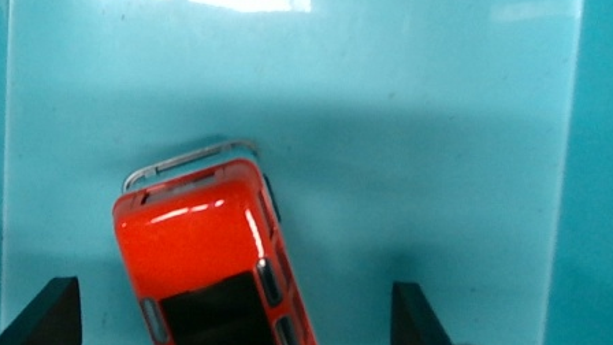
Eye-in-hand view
1. To have my jaws aim straight at the bus at (211, 252), which way in my camera view: up or down?
up
